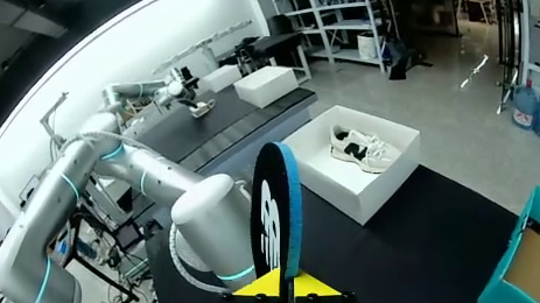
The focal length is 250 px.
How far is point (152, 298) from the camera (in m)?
1.622
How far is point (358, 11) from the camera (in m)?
3.247
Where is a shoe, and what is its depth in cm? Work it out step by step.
Location: (352, 146)
Endpoints: (356, 162), (368, 134)
Apparent span = sqrt((368 - 356)^2 + (162 - 134)^2) = 30 px
Actual span ≈ 10.5 cm
Distance = focal length * actual span / apparent span = 250 * 10.5 / 30 = 87.5 cm
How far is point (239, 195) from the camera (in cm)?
29.8
